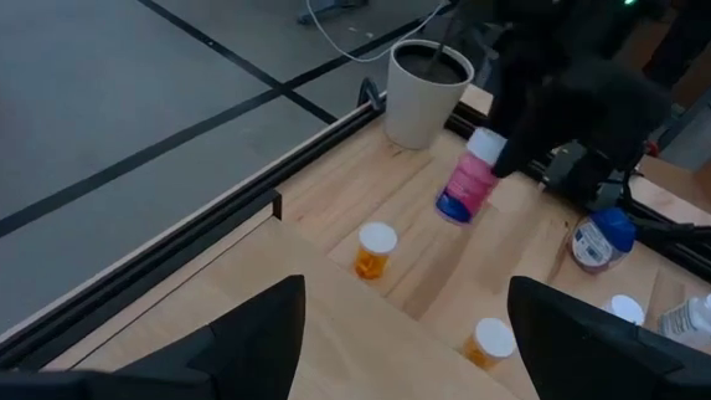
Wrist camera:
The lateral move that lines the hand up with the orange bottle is 1.4 cm left.
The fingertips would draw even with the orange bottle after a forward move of 33.5 cm.
